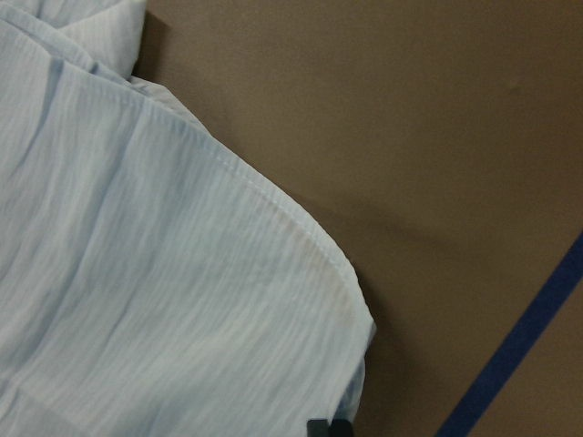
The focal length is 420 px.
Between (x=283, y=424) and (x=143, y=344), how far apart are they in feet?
0.25

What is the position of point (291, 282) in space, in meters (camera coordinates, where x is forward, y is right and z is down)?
(0.187, 0.000, 0.029)

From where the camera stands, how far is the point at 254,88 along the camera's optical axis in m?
0.20

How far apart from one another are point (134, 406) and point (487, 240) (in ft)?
0.57

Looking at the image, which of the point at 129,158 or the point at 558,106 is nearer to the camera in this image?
the point at 558,106

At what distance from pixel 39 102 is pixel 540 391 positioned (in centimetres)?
26.6

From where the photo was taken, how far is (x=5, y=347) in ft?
0.70

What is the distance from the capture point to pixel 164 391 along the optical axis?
0.19 meters

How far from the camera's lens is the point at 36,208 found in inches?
8.51

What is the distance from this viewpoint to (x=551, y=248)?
0.17m

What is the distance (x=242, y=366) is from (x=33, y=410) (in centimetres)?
11.1

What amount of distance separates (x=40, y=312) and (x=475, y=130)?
0.730ft

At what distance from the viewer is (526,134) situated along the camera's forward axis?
17.3 cm

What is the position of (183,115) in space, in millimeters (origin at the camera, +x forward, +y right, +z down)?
(203, -53, -49)

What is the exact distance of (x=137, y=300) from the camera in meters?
0.20

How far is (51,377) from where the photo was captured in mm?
206

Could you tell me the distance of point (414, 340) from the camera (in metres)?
0.18

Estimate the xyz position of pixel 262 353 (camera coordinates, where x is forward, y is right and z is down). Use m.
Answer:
(0.185, -0.013, 0.060)

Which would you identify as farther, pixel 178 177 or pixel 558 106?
pixel 178 177

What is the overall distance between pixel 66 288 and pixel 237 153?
10.8 centimetres

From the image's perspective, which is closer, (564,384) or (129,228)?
(564,384)
